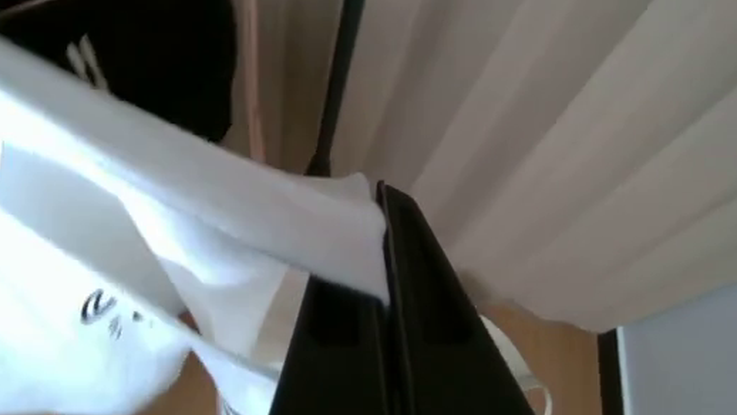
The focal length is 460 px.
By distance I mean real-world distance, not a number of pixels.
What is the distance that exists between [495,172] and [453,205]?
16.9 cm

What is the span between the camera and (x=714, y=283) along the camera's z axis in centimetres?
113.8

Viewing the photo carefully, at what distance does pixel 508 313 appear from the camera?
5.092ft

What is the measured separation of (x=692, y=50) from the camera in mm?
655

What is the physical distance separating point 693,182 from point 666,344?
632 mm

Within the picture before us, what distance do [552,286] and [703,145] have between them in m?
0.642

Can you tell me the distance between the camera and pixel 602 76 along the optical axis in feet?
2.337

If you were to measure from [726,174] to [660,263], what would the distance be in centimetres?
34.6

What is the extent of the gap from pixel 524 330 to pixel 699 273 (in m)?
0.548

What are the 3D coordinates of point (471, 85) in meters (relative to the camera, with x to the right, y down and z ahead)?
(0.166, -0.198, 0.775)

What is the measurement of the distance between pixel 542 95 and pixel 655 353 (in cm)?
94.9

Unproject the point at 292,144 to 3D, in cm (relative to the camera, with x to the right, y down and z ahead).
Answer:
(-17.5, -14.6, 106.1)

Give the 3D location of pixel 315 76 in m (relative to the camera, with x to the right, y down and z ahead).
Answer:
(-0.098, -0.241, 0.851)

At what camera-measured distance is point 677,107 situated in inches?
29.05

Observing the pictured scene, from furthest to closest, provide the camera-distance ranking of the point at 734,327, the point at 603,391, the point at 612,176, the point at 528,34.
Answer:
the point at 603,391 → the point at 734,327 → the point at 612,176 → the point at 528,34

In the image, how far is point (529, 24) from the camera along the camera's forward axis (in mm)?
677

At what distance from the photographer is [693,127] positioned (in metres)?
0.764

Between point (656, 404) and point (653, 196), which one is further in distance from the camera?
point (656, 404)

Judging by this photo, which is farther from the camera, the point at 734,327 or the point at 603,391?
the point at 603,391

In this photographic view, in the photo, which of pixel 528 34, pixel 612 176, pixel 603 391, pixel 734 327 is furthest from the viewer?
pixel 603 391

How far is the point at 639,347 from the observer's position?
1384 mm

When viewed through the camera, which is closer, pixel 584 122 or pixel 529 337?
pixel 584 122

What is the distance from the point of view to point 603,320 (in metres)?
1.467
